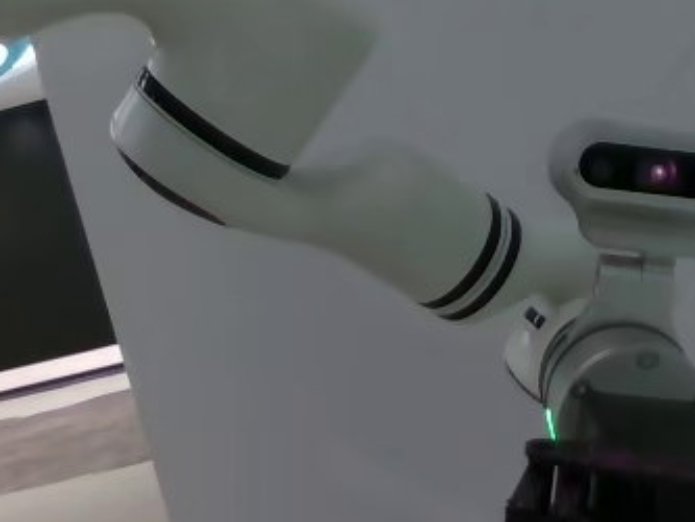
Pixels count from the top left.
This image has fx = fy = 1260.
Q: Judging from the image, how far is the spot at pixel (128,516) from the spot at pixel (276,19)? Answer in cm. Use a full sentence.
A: Between the spot at pixel (128,516) and the spot at pixel (276,19), the distance is 410.4 cm.
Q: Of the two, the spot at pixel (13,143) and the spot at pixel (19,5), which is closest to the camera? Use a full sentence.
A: Depth-wise, of the spot at pixel (13,143) and the spot at pixel (19,5), the nearer is the spot at pixel (19,5).
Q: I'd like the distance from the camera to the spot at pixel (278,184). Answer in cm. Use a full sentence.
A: The spot at pixel (278,184) appears at a camera distance of 47.5 cm.
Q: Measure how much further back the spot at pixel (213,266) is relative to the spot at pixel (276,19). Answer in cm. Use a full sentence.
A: The spot at pixel (213,266) is more remote from the camera than the spot at pixel (276,19) by 32.1 cm.
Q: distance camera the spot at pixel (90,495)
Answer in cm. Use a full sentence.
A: The scene depth at the spot at pixel (90,495) is 473.6 cm.
